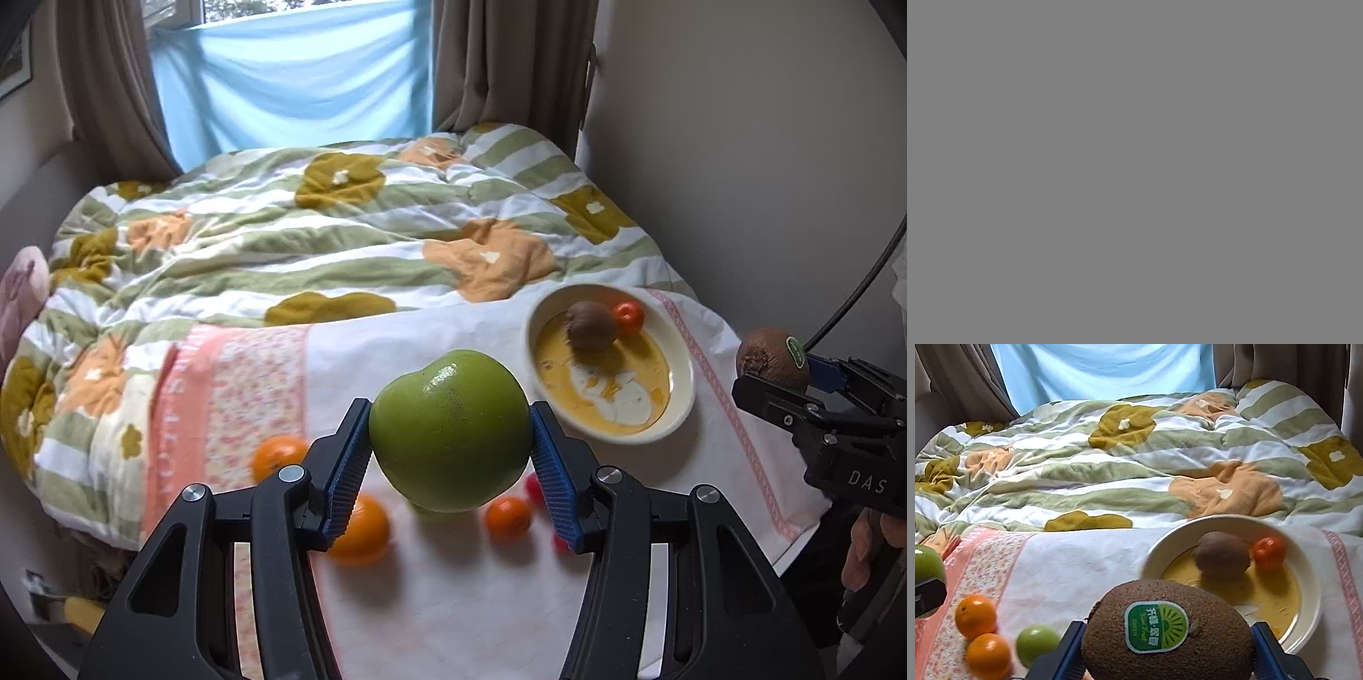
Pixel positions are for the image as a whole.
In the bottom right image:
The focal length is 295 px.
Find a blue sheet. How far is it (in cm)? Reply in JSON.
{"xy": [1101, 345], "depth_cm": 116.5}
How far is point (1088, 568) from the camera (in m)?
0.376
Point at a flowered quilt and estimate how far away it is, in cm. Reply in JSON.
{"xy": [1119, 464], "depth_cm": 82.2}
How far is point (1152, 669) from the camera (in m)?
0.085
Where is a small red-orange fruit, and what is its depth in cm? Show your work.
Pixel: (1269, 553)
Opposite edges: (1268, 536), (1268, 573)
Apparent size = 573 - 536 = 37 px
True size: about 4.1 cm
Depth = focal length * true size / apparent size = 295 * 4.1 / 37 = 32.7 cm
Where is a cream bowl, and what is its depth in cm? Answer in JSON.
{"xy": [1309, 608], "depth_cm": 27.4}
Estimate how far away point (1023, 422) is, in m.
1.233
